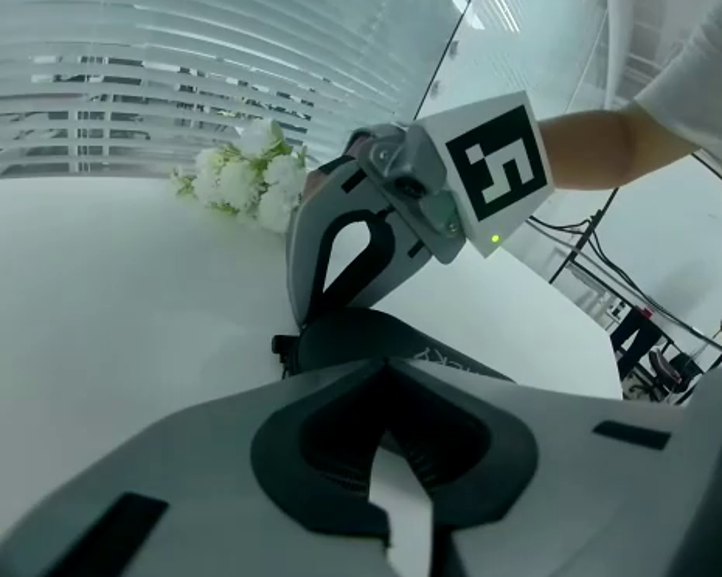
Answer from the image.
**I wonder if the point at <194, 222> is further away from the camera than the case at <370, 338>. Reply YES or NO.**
YES

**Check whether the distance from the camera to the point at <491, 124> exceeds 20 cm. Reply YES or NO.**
NO

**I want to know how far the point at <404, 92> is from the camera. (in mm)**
338

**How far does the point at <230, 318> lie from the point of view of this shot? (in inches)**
6.6

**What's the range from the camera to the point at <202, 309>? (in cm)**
16.4

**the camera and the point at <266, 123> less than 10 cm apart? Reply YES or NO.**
NO

